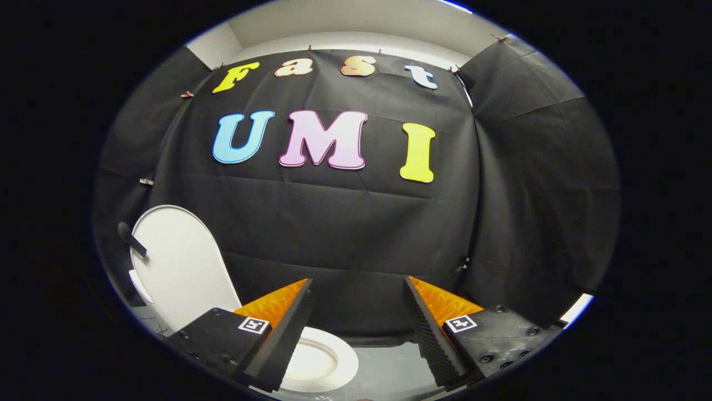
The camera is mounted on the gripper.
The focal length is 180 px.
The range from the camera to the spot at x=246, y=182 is 24.8 inches.
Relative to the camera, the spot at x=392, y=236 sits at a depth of 26.2 inches.
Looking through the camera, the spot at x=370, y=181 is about 26.1 inches away.
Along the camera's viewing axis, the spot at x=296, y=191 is 25.4 inches out.
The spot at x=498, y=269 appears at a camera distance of 20.0 inches.
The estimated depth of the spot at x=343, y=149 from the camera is 25.6 inches.
